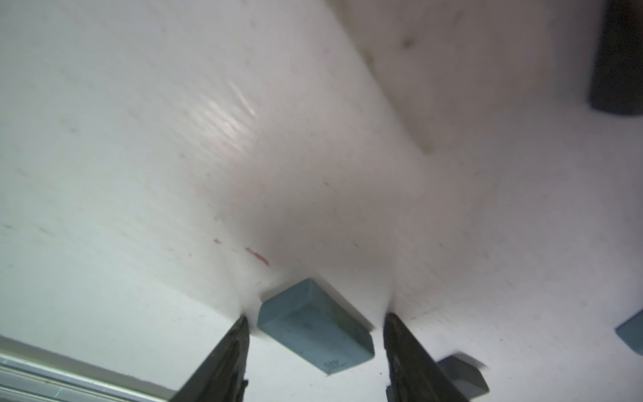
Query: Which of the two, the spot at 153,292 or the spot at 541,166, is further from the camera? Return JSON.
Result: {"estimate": "spot at 153,292"}
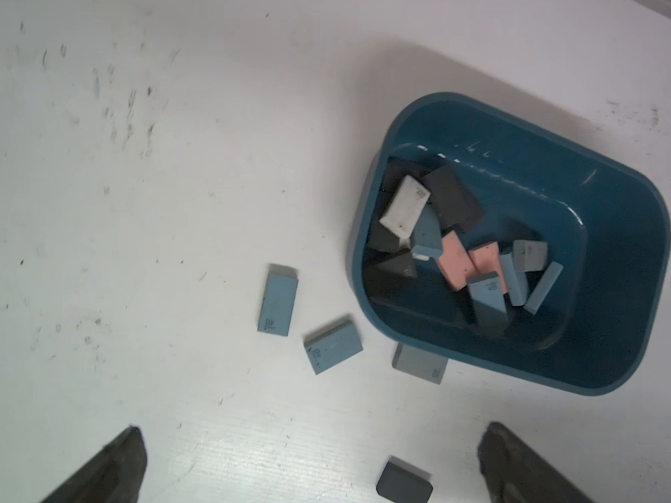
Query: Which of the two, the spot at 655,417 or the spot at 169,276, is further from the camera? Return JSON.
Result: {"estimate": "spot at 655,417"}
